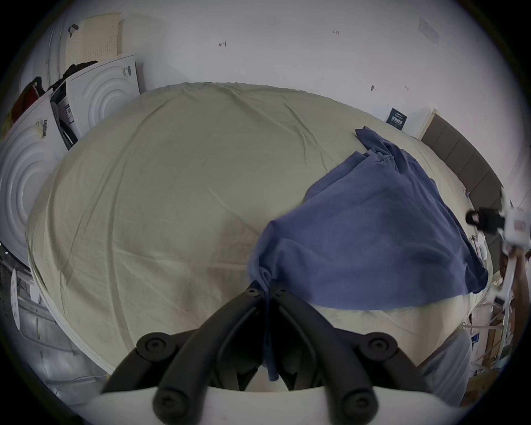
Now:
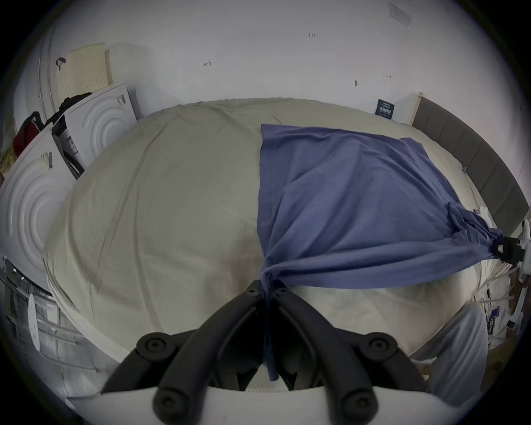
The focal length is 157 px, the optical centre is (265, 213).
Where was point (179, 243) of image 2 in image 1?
[158, 238]
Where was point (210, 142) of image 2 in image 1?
[212, 121]
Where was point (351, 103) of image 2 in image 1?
[364, 108]
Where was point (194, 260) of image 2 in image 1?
[173, 262]
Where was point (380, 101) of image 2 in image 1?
[393, 110]
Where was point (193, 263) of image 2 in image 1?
[172, 266]
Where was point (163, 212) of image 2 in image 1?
[146, 195]
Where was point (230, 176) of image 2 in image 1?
[229, 162]
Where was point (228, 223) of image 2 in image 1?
[220, 220]
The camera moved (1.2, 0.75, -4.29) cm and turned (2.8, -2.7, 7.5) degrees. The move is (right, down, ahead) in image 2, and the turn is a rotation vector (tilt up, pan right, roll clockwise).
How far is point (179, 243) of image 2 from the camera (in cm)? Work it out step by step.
Same point in image 1: (158, 238)
Lens distortion: too large to triangulate
Estimated depth ≈ 18.9 cm
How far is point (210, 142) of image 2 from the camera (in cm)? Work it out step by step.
Same point in image 1: (212, 121)
Lens distortion: too large to triangulate
Estimated depth ≈ 35.9 cm
